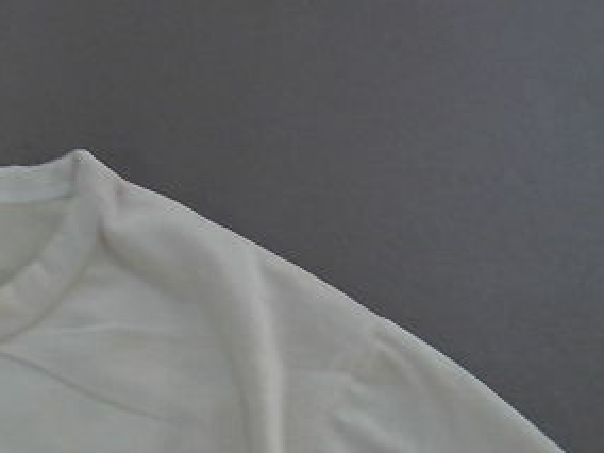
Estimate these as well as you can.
Query: How far off is the spot at <262, 96> from whoever took this picture? Round it.
Result: 0.41 m
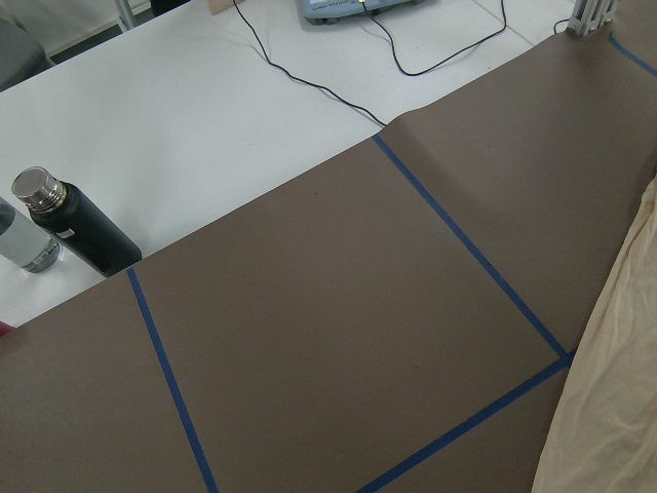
Query: How far off is the spot at <132, 299> from whoever took this picture? Round it.
Result: 0.64 m
